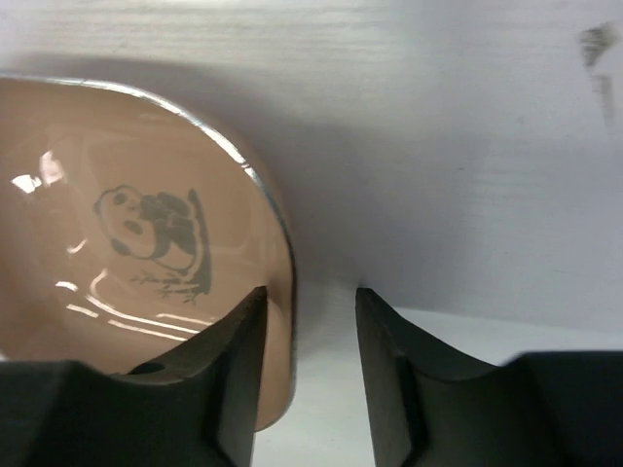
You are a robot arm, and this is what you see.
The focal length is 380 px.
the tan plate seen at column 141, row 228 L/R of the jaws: Left.
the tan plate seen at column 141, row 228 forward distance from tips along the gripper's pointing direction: 2.3 centimetres.
